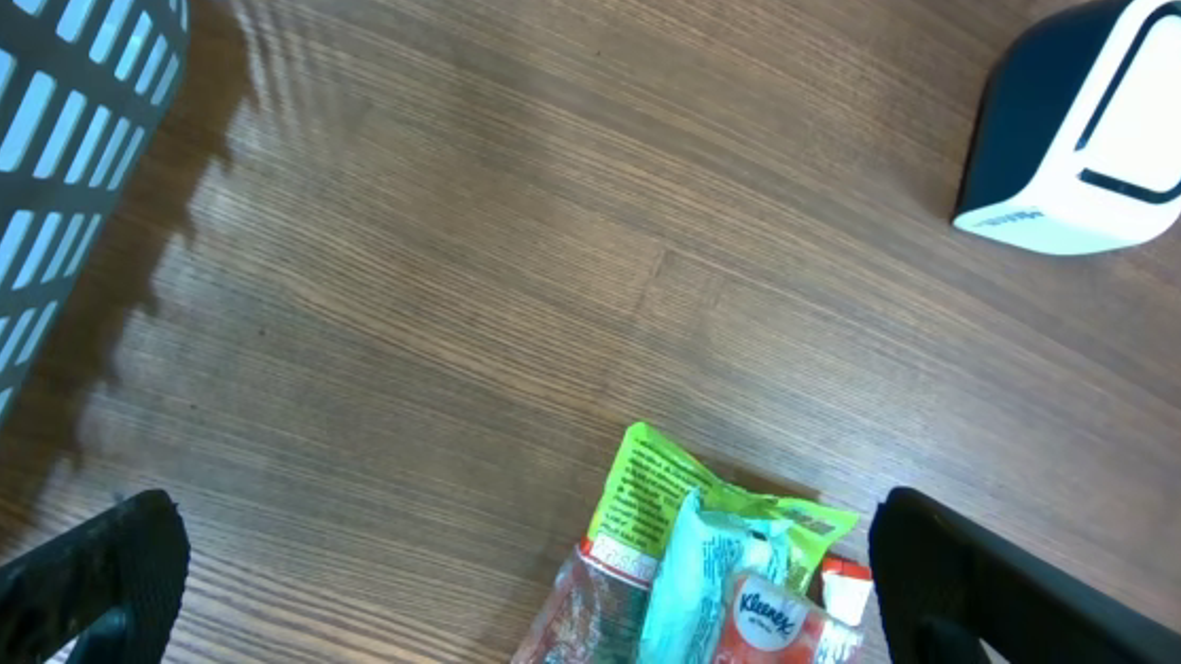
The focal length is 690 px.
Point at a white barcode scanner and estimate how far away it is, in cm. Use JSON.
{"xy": [1103, 124], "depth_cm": 31.8}
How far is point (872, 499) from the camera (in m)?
0.385
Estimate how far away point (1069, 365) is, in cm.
41.0
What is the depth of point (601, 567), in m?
0.330
